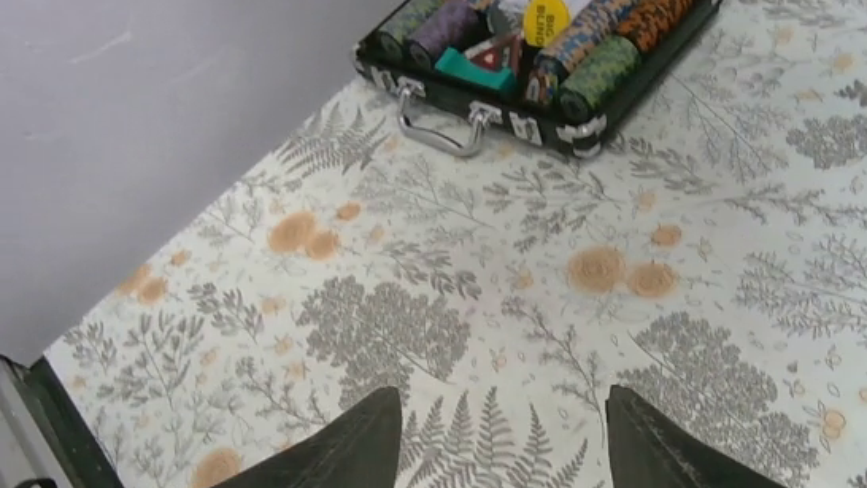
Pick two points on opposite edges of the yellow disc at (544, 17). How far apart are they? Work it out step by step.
Physical size ~ 4.7 cm
Edge pixels: (524, 38), (562, 0)
Size in the image = sqrt((562 - 524)**2 + (38 - 0)**2) = 54 px
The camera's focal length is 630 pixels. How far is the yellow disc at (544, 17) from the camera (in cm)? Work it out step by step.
Depth = focal length * physical size / size in the image = 630 * 4.7 / 54 = 54.8 cm
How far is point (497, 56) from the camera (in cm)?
57.0
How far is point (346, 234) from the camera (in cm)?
53.1
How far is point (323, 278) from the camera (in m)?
0.51
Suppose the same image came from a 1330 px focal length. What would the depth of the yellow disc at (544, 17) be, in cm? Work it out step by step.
Depth = focal length * physical size / size in the image = 1330 * 4.7 / 54 = 115.8 cm
